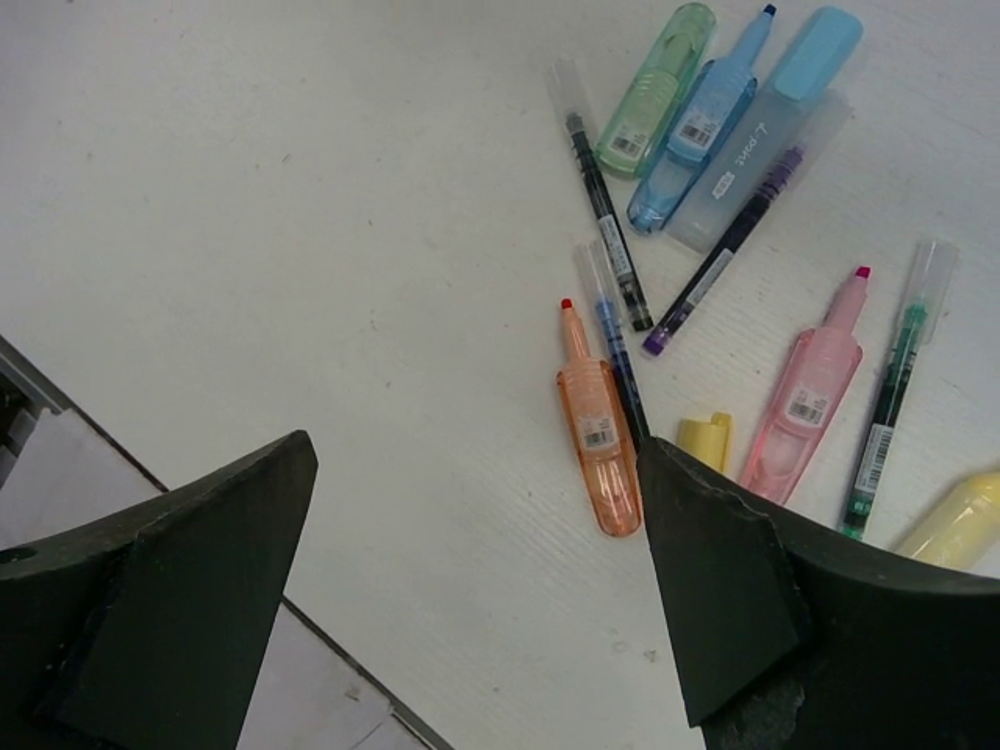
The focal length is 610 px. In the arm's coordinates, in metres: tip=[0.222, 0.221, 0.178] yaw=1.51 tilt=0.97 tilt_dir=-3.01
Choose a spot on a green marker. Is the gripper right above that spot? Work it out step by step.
Green marker: pixel (935, 258)
Going straight down, the gripper lands at: (569, 437)
Error right in the image ≈ 0.161 m
Error up in the image ≈ 0.081 m
Image right, in the arm's axes = (cos(yaw), sin(yaw)) = (cos(1.51), sin(1.51)) = (0.061, 0.998)
Image up, in the arm's axes = (-sin(yaw), cos(yaw)) = (-0.998, 0.061)
Move = error right × image right + error up × image up = 0.161 × (0.061, 0.998) + 0.081 × (-0.998, 0.061) = (-0.071, 0.166) m
Target = tip + move = (0.222, 0.221) + (-0.071, 0.166) = (0.151, 0.387) m
Length of the move = √((-0.071)² + 0.166²) = 0.181 m
Lined up (within 0.02 m)? 0.181 ≥ 0.02, so no
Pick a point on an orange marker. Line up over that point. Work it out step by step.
Orange marker: pixel (596, 417)
Going straight down, the gripper lands at: (569, 437)
Error right in the image ≈ 0.013 m
Error up in the image ≈ 0.010 m
Image right, in the arm's axes = (cos(yaw), sin(yaw)) = (cos(1.51), sin(1.51)) = (0.061, 0.998)
Image up, in the arm's axes = (-sin(yaw), cos(yaw)) = (-0.998, 0.061)
Move = error right × image right + error up × image up = 0.013 × (0.061, 0.998) + 0.010 × (-0.998, 0.061) = (-0.009, 0.014) m
Target = tip + move = (0.222, 0.221) + (-0.009, 0.014) = (0.213, 0.235) m
Length of the move = √((-0.009)² + 0.014²) = 0.017 m
Lined up already (within 0.02 m)? 0.017 < 0.02, so yes
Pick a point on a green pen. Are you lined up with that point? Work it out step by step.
Green pen: pixel (641, 121)
Going straight down, the gripper lands at: (569, 437)
Error right in the image ≈ 0.036 m
Error up in the image ≈ 0.150 m
Image right, in the arm's axes = (cos(yaw), sin(yaw)) = (cos(1.51), sin(1.51)) = (0.061, 0.998)
Image up, in the arm's axes = (-sin(yaw), cos(yaw)) = (-0.998, 0.061)
Move = error right × image right + error up × image up = 0.036 × (0.061, 0.998) + 0.150 × (-0.998, 0.061) = (-0.148, 0.045) m
Target = tip + move = (0.222, 0.221) + (-0.148, 0.045) = (0.074, 0.266) m
Length of the move = √((-0.148)² + 0.045²) = 0.155 m
Lined up (within 0.02 m)? 0.155 ≥ 0.02, so no
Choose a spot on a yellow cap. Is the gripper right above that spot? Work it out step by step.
Yellow cap: pixel (707, 441)
Going straight down, the gripper lands at: (569, 437)
Error right in the image ≈ 0.063 m
Error up in the image ≈ 0.000 m
Image right, in the arm's axes = (cos(yaw), sin(yaw)) = (cos(1.51), sin(1.51)) = (0.061, 0.998)
Image up, in the arm's axes = (-sin(yaw), cos(yaw)) = (-0.998, 0.061)
Move = error right × image right + error up × image up = 0.063 × (0.061, 0.998) + 0.000 × (-0.998, 0.061) = (0.004, 0.063) m
Target = tip + move = (0.222, 0.221) + (0.004, 0.063) = (0.226, 0.284) m
Length of the move = √(0.004² + 0.063²) = 0.063 m
Lined up (within 0.02 m)? 0.063 ≥ 0.02, so no
